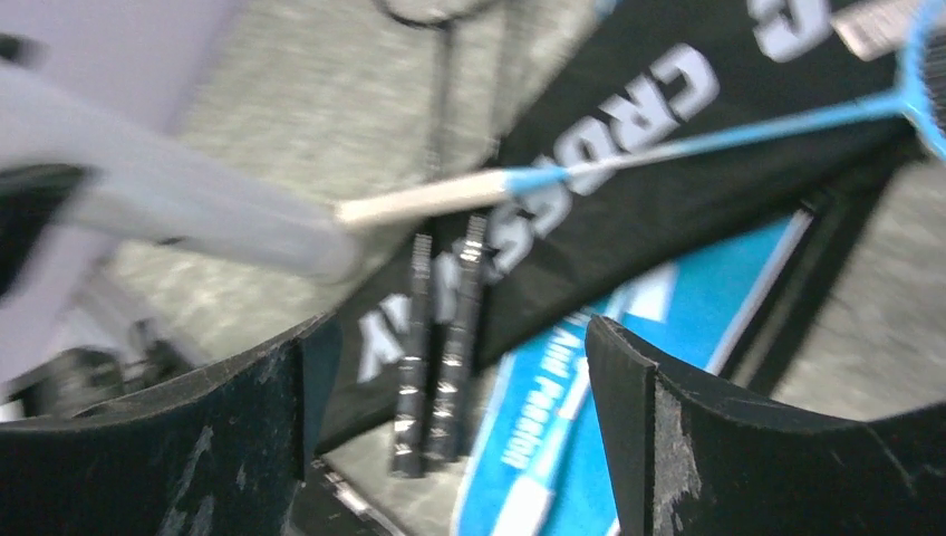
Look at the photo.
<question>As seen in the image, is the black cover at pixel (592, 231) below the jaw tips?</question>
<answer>no</answer>
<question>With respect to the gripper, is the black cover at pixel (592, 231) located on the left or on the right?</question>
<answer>right</answer>
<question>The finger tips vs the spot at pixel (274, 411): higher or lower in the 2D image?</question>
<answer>higher</answer>
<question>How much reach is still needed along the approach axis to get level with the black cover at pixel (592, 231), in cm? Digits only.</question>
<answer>16.6</answer>
